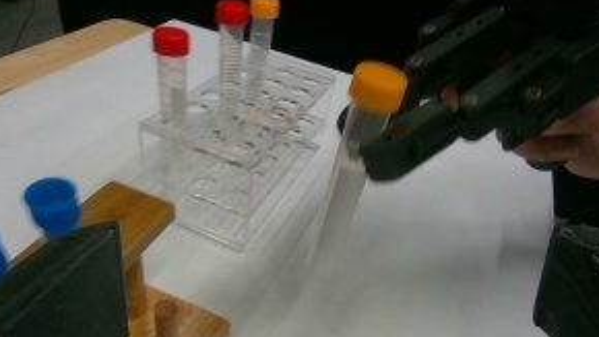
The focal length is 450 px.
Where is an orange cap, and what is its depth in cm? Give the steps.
Location: (379, 83)
Endpoints: (351, 79), (403, 94)
Apparent size = √((403 − 351)² + (94 − 79)²) = 54 px
Physical size ≈ 2.0 cm
Distance = focal length × physical size ÷ apparent size = 450 × 2.0 ÷ 54 = 16.7 cm
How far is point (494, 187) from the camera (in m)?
0.412
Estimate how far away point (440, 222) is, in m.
0.363
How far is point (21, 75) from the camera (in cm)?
48.1
